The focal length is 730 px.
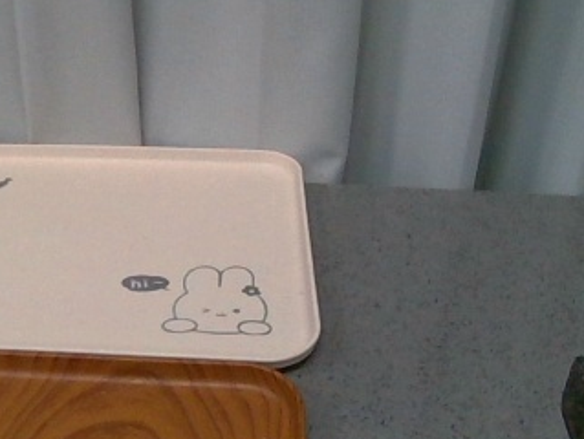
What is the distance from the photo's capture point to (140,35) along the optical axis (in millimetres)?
587

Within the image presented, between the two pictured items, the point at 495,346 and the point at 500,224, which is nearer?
the point at 495,346

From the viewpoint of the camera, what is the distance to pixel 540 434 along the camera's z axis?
411 mm

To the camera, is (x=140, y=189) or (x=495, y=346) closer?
(x=495, y=346)

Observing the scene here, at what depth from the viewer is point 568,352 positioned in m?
0.472

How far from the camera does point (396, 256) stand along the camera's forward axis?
0.548m

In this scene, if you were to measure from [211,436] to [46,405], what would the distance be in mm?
93

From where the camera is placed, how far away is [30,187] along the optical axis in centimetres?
59.1

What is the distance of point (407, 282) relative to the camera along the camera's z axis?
1.713 feet

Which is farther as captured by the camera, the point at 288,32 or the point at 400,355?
the point at 288,32

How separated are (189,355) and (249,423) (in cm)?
6.3

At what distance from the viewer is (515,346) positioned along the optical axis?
1.549 ft

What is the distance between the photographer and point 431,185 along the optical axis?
0.655 m

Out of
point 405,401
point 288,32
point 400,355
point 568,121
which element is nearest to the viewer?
point 405,401

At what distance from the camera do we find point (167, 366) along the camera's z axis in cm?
41.3

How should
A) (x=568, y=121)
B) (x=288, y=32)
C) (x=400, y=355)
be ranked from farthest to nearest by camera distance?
(x=568, y=121)
(x=288, y=32)
(x=400, y=355)

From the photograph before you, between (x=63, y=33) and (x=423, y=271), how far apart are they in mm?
331

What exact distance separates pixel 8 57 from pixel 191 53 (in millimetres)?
155

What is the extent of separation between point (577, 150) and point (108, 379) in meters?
0.432

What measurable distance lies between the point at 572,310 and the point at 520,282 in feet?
0.126

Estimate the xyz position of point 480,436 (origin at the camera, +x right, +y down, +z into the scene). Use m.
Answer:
(0.099, 0.115, 0.405)

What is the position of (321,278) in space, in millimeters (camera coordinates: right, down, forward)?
(19, 41, 516)

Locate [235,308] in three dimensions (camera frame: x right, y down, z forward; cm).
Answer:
(-3.8, 5.8, 47.9)
